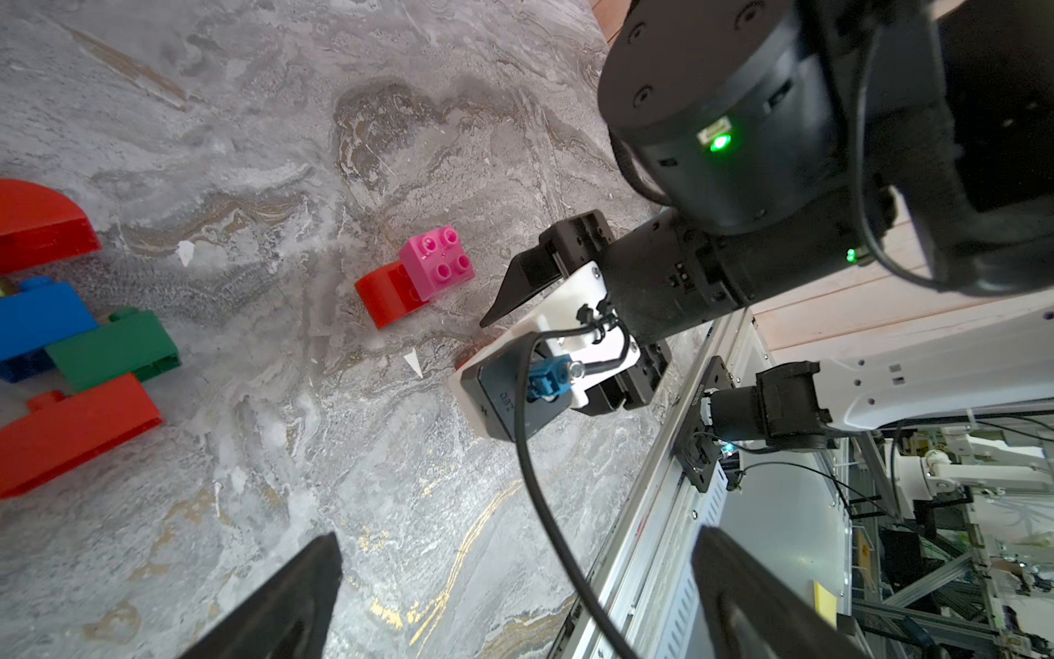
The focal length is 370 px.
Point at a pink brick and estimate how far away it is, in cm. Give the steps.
Pixel: (433, 257)
Opposite edges: (408, 275), (463, 247)
Apparent size = √((463 - 408)² + (275 - 247)²) = 62 px
True size ≈ 3.6 cm
Distance = focal length · true size / apparent size = 370 · 3.6 / 62 = 21.5 cm
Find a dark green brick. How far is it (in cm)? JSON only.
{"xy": [129, 344], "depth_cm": 14.6}
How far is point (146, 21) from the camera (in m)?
0.201
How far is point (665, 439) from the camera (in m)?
0.421
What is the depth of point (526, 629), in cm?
26.0
